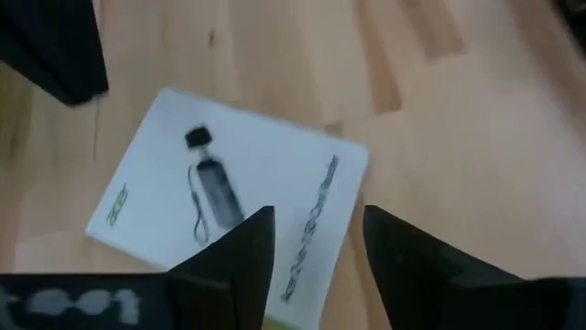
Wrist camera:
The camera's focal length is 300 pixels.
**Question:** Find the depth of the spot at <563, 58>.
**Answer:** 157 millimetres

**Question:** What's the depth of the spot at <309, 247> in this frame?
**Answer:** 137 millimetres

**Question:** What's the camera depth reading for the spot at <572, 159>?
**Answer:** 141 millimetres

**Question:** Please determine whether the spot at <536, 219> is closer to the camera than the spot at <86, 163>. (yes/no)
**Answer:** Yes

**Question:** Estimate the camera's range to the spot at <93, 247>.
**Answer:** 153 millimetres

